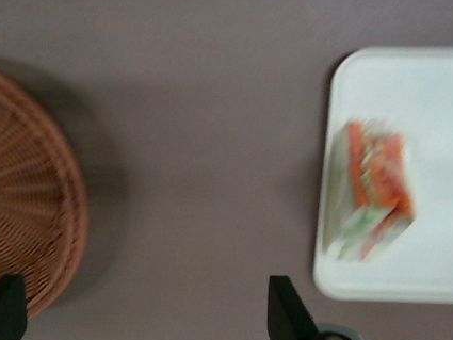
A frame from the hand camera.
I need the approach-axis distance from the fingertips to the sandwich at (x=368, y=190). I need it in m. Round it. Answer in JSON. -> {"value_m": 0.22}
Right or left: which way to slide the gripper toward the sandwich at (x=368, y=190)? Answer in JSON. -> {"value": "right"}
